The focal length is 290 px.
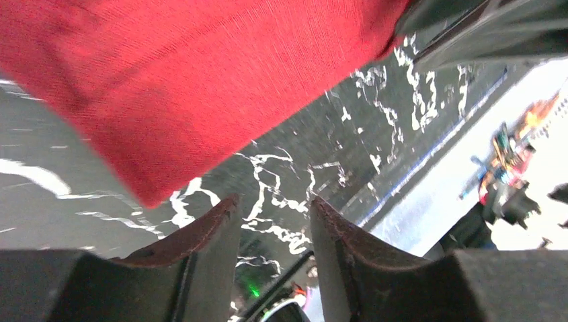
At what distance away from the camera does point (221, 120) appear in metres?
0.176

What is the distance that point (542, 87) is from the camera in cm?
54.7

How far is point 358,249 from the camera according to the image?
7.7 cm

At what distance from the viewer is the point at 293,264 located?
0.380 metres

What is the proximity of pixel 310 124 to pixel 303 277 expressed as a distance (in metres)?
0.266

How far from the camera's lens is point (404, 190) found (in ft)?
1.446

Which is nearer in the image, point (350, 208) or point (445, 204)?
point (350, 208)

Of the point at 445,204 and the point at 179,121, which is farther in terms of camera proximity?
the point at 445,204

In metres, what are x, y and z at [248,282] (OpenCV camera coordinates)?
(-0.041, 0.140, 0.332)

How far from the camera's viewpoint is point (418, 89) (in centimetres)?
30.1

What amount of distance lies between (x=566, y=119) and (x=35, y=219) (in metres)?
0.998

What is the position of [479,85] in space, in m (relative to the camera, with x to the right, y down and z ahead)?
(0.257, -0.100, 0.383)

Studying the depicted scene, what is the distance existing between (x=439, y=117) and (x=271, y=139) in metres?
0.258

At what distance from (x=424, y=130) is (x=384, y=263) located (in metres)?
0.345

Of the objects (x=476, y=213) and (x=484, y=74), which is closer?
(x=484, y=74)

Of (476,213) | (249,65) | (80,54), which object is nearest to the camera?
(80,54)

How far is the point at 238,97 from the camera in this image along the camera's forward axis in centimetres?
17.4

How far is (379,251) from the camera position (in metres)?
0.076

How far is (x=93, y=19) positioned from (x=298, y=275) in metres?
0.374

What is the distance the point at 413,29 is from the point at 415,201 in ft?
1.269

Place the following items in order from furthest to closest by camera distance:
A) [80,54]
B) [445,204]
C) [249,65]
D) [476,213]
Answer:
[476,213] > [445,204] > [249,65] > [80,54]

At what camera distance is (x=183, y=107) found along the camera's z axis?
15.8cm

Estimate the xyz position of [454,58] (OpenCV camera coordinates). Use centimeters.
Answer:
(9.4, -5.7, 16.0)
